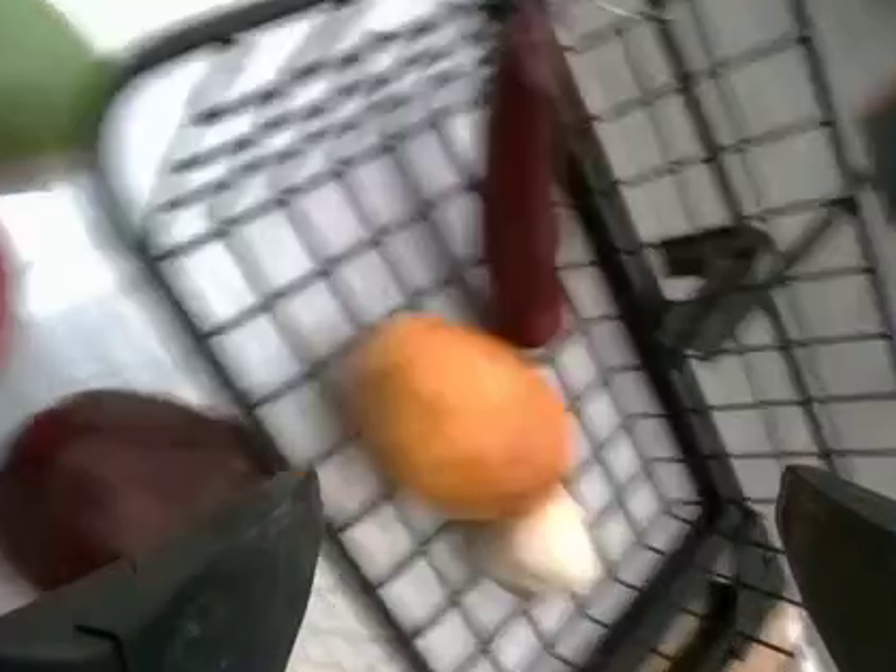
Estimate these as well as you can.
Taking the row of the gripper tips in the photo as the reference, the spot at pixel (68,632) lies below it.
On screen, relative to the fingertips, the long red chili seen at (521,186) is higher.
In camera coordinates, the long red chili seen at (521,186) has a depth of 26.2 cm.
